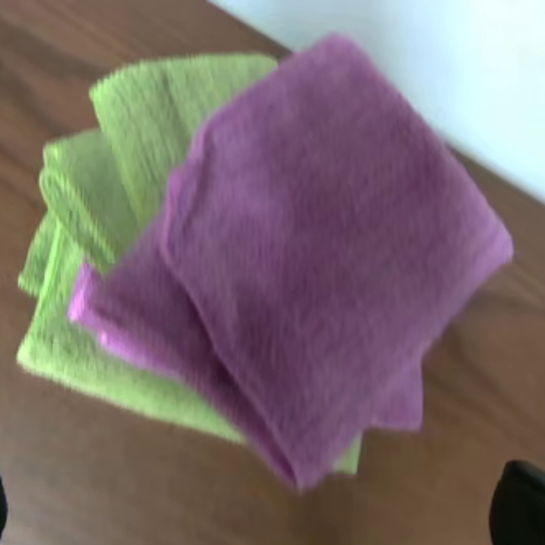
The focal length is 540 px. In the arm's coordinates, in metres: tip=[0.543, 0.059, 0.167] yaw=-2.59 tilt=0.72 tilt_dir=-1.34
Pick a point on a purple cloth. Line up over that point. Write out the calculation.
Purple cloth: pixel (321, 231)
Where the gripper would land: (142, 442)
Offset right in the image ≈ 0.052 m
Offset up in the image ≈ 0.079 m
Image right, in the arm's axes = (cos(yaw), sin(yaw)) = (cos(-2.59), sin(-2.59)) = (-0.852, -0.524)
Image up, in the arm's axes = (-sin(yaw), cos(yaw)) = (0.524, -0.852)
Move = offset right × image right + offset up × image up = 0.052 × (-0.852, -0.524) + 0.079 × (0.524, -0.852) = (-0.003, -0.095) m
New position = tip + move = (0.543, 0.059) + (-0.003, -0.095) = (0.540, -0.036) m
Distance to move = √((-0.003)² + (-0.095)²) = 0.095 m
Lined up to begin with (within 0.02 m)? 0.095 ≥ 0.02, so no
